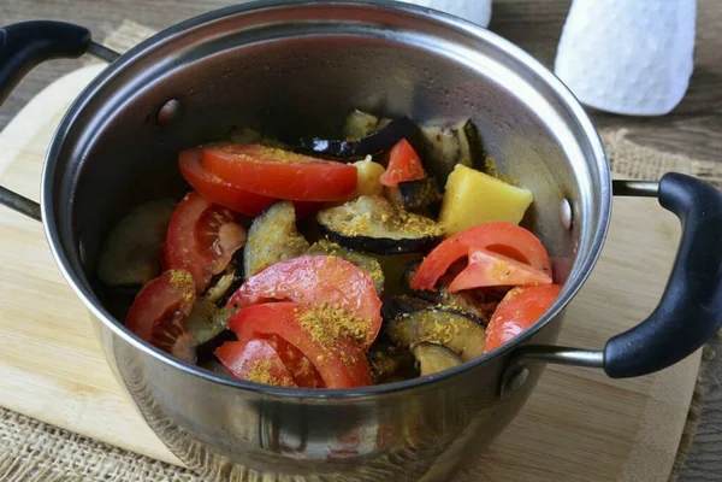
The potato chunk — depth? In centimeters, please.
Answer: It's 44.3 centimetres away.
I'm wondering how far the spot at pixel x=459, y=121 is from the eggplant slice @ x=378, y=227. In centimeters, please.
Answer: Around 5.7 centimetres, point to point.
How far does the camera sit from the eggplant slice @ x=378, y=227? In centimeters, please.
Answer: Close to 43.5 centimetres.
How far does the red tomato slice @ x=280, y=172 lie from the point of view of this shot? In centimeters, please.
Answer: The depth is 44.2 centimetres.
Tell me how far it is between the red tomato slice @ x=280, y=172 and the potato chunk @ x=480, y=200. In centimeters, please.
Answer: About 6.8 centimetres, straight-line.
